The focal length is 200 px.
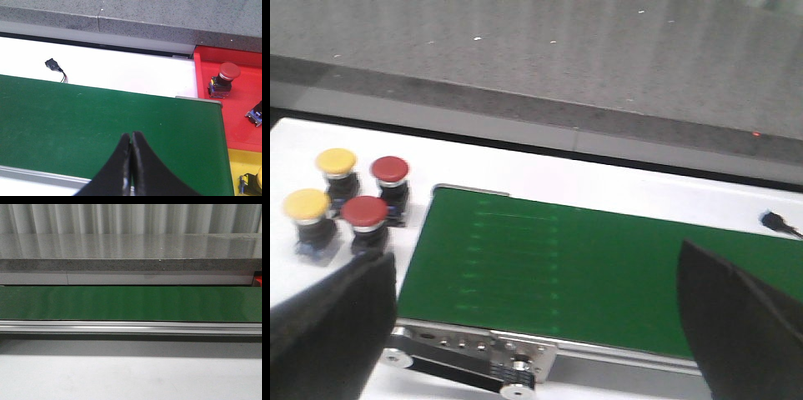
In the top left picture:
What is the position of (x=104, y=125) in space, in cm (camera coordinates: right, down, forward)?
(-4.3, 4.9, 30.0)

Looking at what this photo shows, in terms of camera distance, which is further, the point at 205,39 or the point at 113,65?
the point at 113,65

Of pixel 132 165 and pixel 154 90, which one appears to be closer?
pixel 132 165

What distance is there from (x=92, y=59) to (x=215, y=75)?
11.30 inches

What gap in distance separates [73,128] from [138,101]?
10.8cm

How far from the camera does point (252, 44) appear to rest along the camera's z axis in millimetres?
414

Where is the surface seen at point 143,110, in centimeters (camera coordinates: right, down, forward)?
(1.7, 2.7, 31.7)

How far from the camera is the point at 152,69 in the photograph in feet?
1.531

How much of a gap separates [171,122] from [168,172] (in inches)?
9.33

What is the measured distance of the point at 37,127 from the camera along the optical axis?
0.296 metres

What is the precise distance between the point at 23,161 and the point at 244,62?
47.4 centimetres

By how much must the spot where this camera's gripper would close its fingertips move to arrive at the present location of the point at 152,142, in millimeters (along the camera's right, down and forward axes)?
(28, 38, 169)

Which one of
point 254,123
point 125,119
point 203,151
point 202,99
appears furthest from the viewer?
point 254,123

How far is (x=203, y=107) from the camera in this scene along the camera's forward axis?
12.69 inches

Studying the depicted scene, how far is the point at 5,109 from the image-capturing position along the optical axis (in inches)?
12.25

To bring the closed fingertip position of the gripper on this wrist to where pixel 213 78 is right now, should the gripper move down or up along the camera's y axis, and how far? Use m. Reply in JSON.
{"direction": "up", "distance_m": 0.062}

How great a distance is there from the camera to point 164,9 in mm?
450

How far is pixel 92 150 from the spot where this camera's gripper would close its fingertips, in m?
0.177

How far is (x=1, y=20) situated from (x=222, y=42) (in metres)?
0.507

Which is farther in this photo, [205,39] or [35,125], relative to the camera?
[205,39]

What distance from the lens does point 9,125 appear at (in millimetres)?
296

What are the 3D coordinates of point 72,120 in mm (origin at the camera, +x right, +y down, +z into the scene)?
(-91, 40, 304)

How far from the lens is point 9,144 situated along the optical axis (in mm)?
280

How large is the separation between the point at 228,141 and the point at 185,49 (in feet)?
0.772

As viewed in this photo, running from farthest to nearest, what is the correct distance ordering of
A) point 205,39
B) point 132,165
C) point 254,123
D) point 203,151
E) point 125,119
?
point 205,39 > point 254,123 > point 125,119 > point 203,151 > point 132,165

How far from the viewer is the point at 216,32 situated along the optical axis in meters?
0.407

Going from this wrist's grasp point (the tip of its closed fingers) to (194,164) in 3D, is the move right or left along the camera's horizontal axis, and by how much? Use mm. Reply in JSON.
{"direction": "right", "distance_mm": 82}
